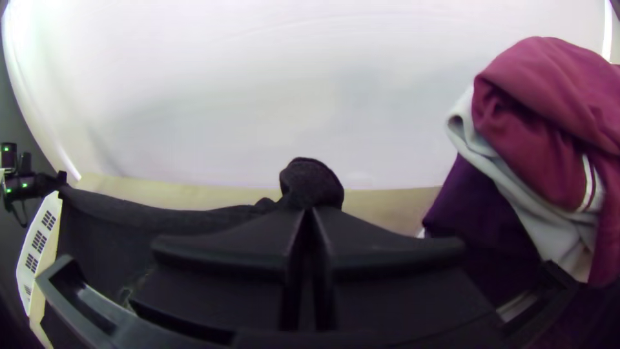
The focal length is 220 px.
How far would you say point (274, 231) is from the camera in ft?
0.196

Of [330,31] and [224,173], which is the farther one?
[224,173]

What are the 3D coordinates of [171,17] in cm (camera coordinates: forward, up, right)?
(23.3, 18.9, -20.2)

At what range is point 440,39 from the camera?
0.218m

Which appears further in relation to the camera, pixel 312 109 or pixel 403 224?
pixel 312 109

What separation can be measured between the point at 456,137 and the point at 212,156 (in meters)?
0.412

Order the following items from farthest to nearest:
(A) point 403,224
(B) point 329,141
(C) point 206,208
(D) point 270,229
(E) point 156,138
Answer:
1. (E) point 156,138
2. (B) point 329,141
3. (C) point 206,208
4. (A) point 403,224
5. (D) point 270,229

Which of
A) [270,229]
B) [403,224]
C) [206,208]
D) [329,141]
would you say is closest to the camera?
[270,229]

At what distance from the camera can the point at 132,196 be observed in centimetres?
33.0

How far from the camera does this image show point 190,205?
0.976 ft

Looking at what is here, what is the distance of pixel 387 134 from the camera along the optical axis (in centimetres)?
31.4

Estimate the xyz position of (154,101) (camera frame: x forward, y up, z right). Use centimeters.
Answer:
(33.5, 8.8, -29.2)

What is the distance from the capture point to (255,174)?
40.6 centimetres

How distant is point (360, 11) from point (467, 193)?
8.94 inches

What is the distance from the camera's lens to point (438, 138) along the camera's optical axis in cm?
29.7

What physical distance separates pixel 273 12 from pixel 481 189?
0.880 ft

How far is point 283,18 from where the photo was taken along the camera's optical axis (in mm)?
235

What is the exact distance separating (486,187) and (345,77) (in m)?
0.233

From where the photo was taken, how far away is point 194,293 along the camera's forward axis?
1.22 inches

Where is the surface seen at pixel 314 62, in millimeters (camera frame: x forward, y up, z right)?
(269, 110, 5)

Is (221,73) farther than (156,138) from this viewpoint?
No

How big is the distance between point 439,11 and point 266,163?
14.10 inches
